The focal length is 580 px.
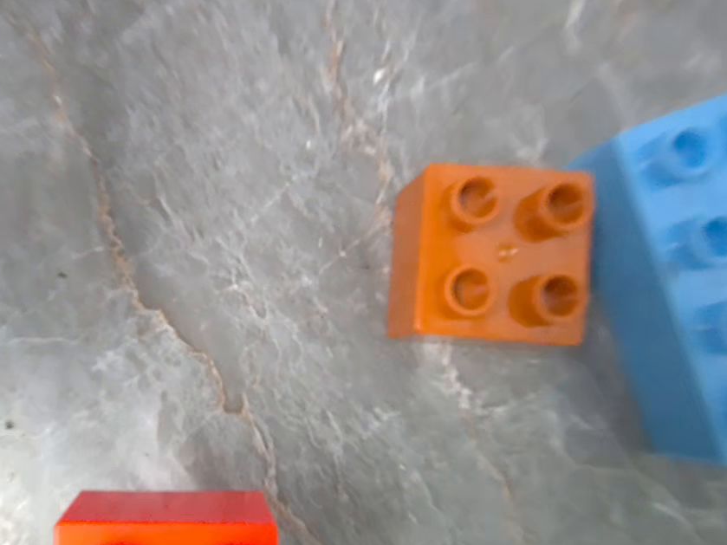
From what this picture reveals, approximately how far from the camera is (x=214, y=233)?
13.5cm

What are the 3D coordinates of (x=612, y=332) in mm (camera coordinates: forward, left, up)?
(155, -52, -14)

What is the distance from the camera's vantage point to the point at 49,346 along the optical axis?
4.77 inches

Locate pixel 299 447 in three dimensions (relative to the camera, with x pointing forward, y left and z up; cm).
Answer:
(13.3, 1.4, -3.7)

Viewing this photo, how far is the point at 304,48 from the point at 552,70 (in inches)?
2.20

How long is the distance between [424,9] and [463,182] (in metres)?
0.05

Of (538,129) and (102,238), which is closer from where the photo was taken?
(102,238)

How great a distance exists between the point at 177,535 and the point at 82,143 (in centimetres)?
9.4

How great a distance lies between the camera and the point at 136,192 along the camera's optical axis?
0.13 metres

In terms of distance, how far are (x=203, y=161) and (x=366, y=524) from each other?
0.09m

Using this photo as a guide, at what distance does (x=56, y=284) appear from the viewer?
12.4cm

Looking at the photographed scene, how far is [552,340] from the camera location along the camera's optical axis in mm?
131

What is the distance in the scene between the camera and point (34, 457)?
116 mm

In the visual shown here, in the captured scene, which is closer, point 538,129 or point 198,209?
point 198,209

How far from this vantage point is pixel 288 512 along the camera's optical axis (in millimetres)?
130

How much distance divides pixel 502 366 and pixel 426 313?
31 millimetres

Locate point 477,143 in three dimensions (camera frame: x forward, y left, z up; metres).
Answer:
(0.154, -0.023, 0.026)

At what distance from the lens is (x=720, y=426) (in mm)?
137

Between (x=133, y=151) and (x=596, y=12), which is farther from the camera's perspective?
(x=596, y=12)

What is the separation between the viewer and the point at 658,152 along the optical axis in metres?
0.14

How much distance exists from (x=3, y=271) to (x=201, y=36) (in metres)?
0.07
